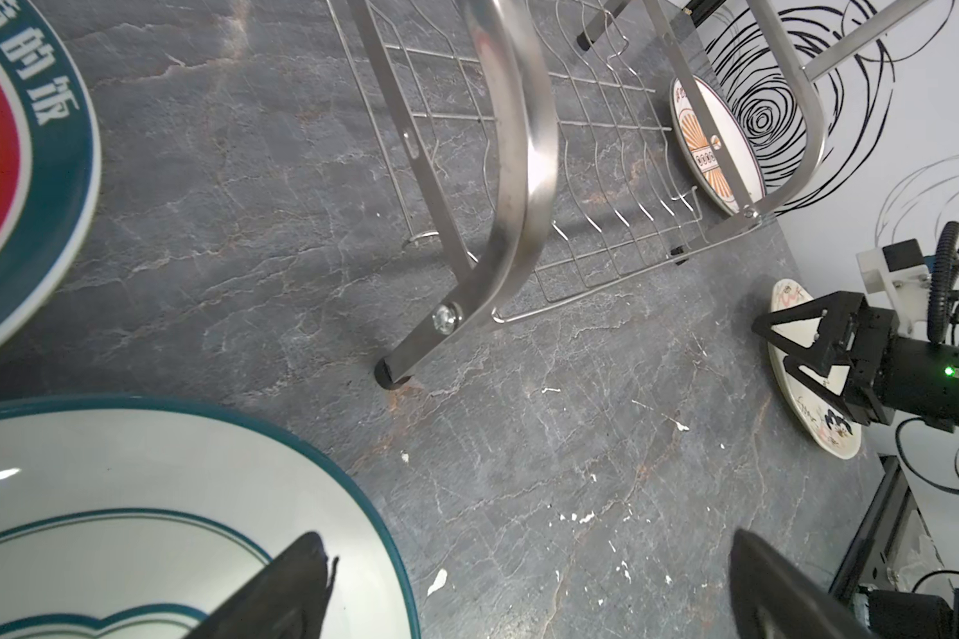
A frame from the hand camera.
How far is the green-rimmed plate at (x=105, y=511) laterally from where the fingertips are? left by 13.2 cm
by how far is the dish rack at (x=519, y=85) above or below the gripper axis in the wrist cam image up by 8.5 cm
How far is it, along the gripper's heading, from the fingertips to the dish rack at (x=519, y=85)? roughly 5.4 cm
